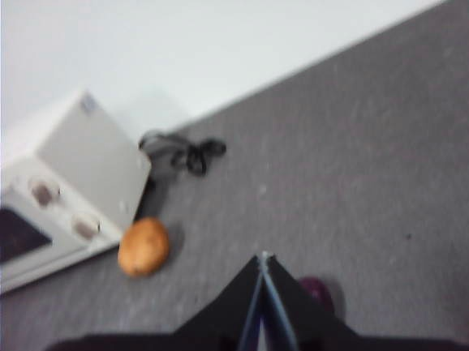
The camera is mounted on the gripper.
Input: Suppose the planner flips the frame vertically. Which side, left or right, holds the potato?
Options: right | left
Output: left
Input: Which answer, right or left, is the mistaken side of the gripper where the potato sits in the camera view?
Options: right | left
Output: right
